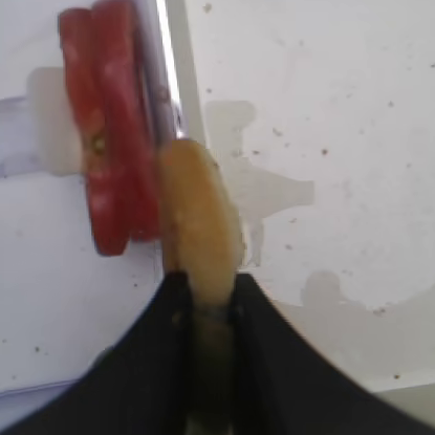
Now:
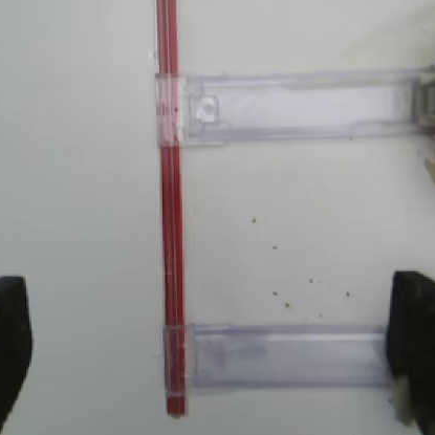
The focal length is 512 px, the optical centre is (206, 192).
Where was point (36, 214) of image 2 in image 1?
out of view
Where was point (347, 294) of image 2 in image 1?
[37, 348]
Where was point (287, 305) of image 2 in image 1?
out of view
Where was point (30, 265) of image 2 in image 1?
out of view
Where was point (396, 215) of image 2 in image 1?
[72, 255]
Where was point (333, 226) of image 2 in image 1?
[6, 278]
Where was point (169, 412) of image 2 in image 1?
out of view
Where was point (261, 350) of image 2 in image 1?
out of view
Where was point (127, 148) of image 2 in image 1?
out of view
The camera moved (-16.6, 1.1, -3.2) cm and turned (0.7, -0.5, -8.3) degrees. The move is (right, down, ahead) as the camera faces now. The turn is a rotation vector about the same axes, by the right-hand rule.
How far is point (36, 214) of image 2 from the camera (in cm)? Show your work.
In image 1: out of view, so can't triangulate
Depth ≈ 28.4 cm
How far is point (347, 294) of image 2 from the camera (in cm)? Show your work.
In image 1: (37, 348)
Lens distortion: small
Without the rotation = (37, 348) rotated by (-0.7, 0.5, 8.3) degrees = (20, 329)
Shift in x = 20 − 347 = -327 px
Pixels from centre = 20 − 206 = -186 px
Depth = (focal length × move right − pixels from centre × move ahead) ÷ shift = (512 × (-16.6) − (-186) × (-3.2)) ÷ (-327) = (-8499.2 − 595.2) ÷ (-327) = -9094.4 ÷ (-327) = 27.8 cm
